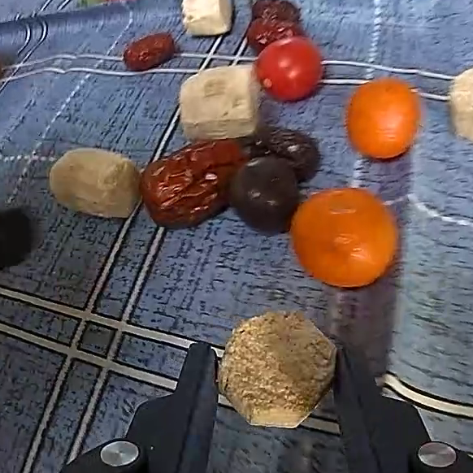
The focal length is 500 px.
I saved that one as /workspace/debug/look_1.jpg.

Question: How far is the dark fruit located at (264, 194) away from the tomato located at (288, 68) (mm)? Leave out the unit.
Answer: 73

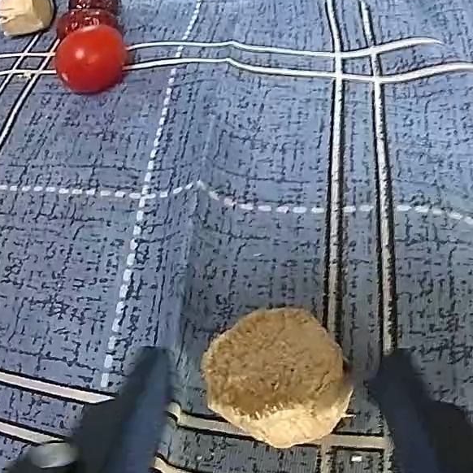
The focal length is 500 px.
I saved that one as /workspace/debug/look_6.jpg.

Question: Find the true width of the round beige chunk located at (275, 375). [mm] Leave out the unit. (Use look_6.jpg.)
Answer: 33

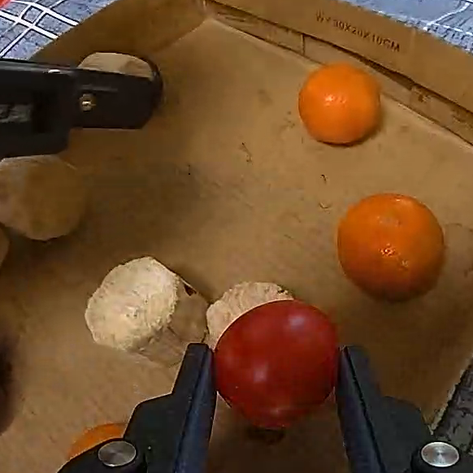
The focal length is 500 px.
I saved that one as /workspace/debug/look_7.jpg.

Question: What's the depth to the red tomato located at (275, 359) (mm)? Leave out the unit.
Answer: 107

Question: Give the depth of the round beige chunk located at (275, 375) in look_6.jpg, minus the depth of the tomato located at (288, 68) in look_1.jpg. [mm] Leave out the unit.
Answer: -111

